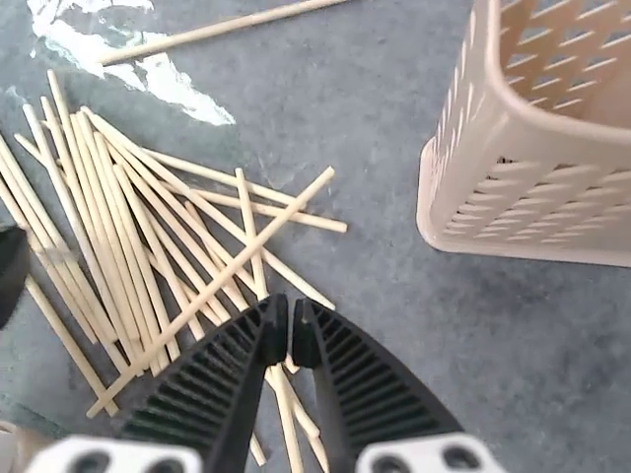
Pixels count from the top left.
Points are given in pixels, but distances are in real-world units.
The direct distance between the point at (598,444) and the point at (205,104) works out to 29.1 cm.
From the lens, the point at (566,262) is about 24.0 cm away.
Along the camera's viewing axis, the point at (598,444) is 22.0 cm out.
